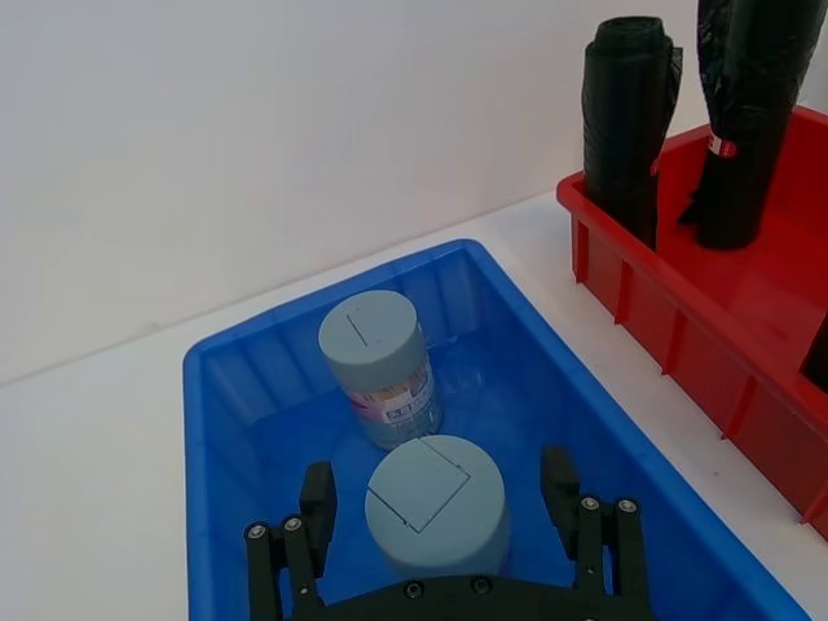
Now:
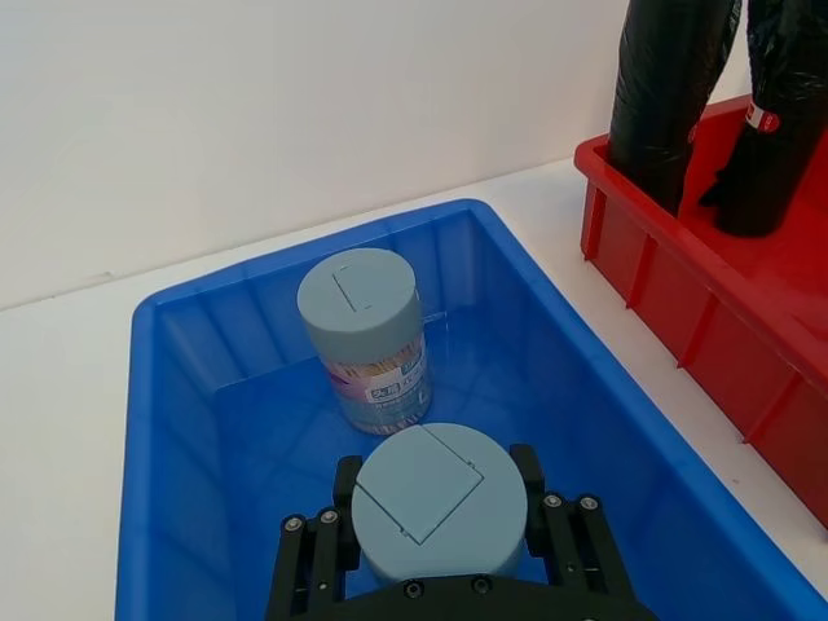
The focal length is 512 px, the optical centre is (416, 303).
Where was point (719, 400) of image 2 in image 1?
[700, 402]
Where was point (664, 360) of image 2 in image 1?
[650, 368]
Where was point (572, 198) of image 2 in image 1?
[563, 226]
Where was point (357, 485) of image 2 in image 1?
[368, 490]
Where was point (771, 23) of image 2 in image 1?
[719, 64]
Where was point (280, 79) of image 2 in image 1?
[294, 145]
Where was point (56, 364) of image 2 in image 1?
[115, 407]
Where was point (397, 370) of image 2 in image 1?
[407, 393]
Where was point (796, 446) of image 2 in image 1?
[763, 439]
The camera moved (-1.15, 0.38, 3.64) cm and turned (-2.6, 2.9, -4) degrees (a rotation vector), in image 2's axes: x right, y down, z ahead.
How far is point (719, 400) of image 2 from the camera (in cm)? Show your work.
In image 1: (700, 402)
Lens distortion: small
Without the rotation = (700, 402) rotated by (2.6, -2.9, 4) degrees = (658, 394)
Shift in x = 658 - 719 = -61 px
Pixels from centre = 658 - 416 = 242 px
Depth = (focal length * move right - pixels from centre * move ahead) / shift = (512 * (-1.15) - 242 * 3.64) / (-61) = (-588.8 - 880.88) / (-61) = -1469.68 / (-61) = 24.1 cm
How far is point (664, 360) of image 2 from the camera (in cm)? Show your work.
In image 1: (650, 368)
Lens distortion: small
Without the rotation = (650, 368) rotated by (2.6, -2.9, 4) degrees = (614, 358)
Shift in x = 614 - 664 = -50 px
Pixels from centre = 614 - 416 = 198 px
Depth = (focal length * move right - pixels from centre * move ahead) / shift = (512 * (-1.15) - 198 * 3.64) / (-50) = (-588.8 - 720.72) / (-50) = -1309.52 / (-50) = 26.2 cm
